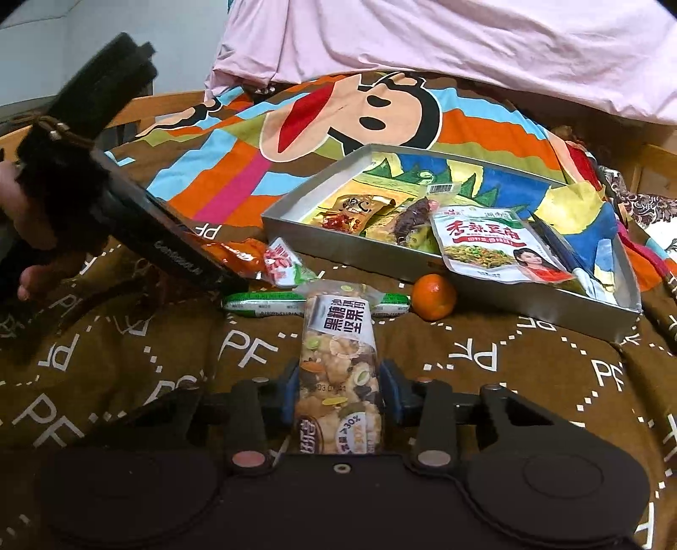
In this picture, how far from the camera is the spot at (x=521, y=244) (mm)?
It's about 239 millimetres away.

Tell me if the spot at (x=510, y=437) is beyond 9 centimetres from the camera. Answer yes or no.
No

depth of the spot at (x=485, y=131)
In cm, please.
The depth is 44.4 centimetres.

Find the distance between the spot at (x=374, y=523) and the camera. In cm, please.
4.0 centimetres from the camera.

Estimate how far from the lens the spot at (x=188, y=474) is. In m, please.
The camera is 0.047 metres from the spot at (x=188, y=474).

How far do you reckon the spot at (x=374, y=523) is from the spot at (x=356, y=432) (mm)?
Estimated: 64 millimetres.

